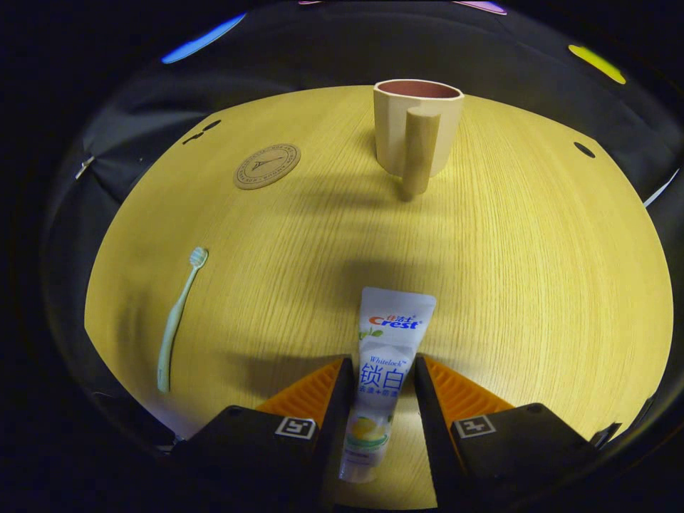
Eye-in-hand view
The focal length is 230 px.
Locate a coaster with one point.
Answer:
<267, 165>
If I drew a straight line from the spot at pixel <453, 410> to the wooden desktop at <530, 271>, how long would it be?
Answer:
About 6.1 inches, straight-line.
Say the depth of the spot at pixel <283, 382>.
Answer:
I'd estimate 5.9 inches.
Give me the range from the camera to the beige cup.
Answer:
Looks like 4.9 inches.
Locate a white toothpaste tube with one point.
Answer:
<386, 356>
